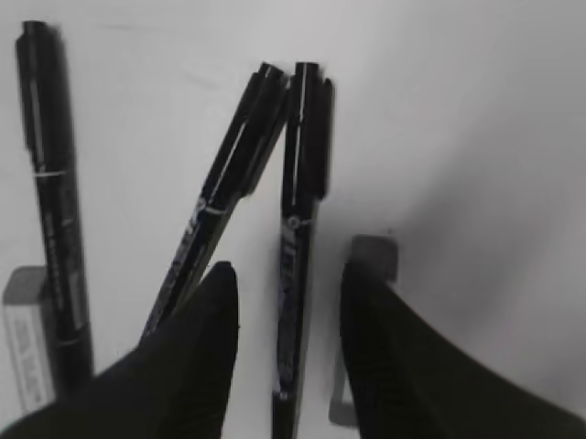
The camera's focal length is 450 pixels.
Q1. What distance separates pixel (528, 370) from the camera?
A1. approximately 145 mm

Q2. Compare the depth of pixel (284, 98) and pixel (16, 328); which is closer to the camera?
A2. pixel (284, 98)

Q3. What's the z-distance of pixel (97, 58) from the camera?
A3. approximately 148 mm

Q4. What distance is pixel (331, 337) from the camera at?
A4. approximately 152 mm

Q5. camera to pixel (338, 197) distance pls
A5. approximately 144 mm

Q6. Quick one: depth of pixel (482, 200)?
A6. approximately 138 mm

